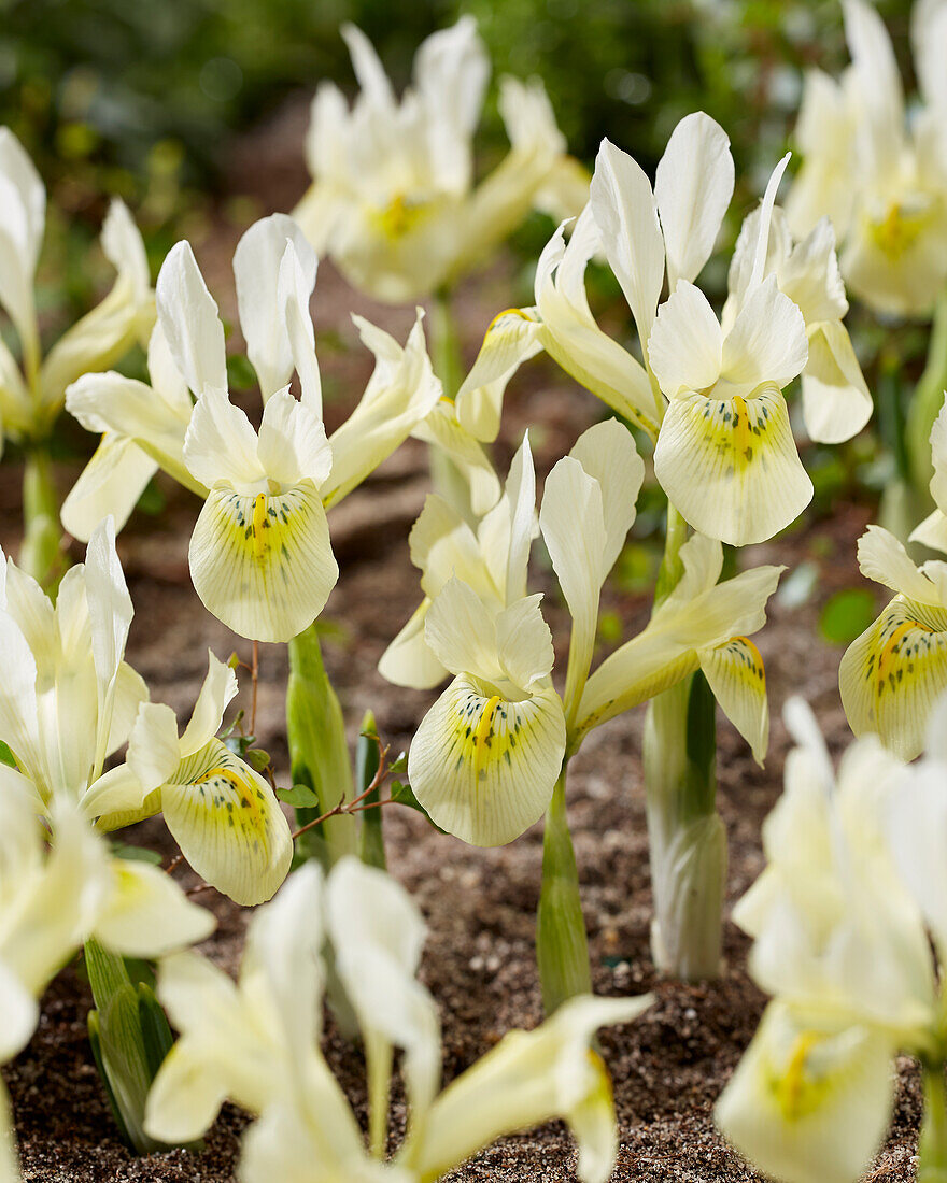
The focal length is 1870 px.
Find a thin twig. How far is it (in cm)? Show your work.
Position in the image: (355, 800)
Edge pixels: (293, 840), (387, 754)
Size in pixels = √((387 - 293)² + (840 - 754)²) = 127 px
True size ≈ 2.3 cm
Distance = focal length × true size / size in pixels = 1870 × 2.3 / 127 = 33.9 cm
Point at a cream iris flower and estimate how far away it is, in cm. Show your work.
Position in the image: (223, 445)
Edge pixels: (237, 629), (262, 222)
Size in pixels = √((262 - 237)² + (629 - 222)²) = 408 px
True size ≈ 6.9 cm
Distance = focal length × true size / size in pixels = 1870 × 6.9 / 408 = 31.6 cm
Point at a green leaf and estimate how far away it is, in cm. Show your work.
Position in the image: (375, 796)
Edge pixels: (366, 711), (373, 866)
Size in pixels = √((373 - 366)² + (866 - 711)²) = 155 px
True size ≈ 2.9 cm
Distance = focal length × true size / size in pixels = 1870 × 2.9 / 155 = 35.0 cm
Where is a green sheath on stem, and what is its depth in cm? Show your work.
Position in the image: (682, 809)
Edge pixels: (672, 508), (689, 980)
Size in pixels = √((689 - 672)² + (980 - 508)²) = 472 px
True size ≈ 8.9 cm
Distance = focal length × true size / size in pixels = 1870 × 8.9 / 472 = 35.3 cm
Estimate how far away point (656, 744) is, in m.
0.348
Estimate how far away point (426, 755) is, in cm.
29.8
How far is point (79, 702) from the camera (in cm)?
29.6
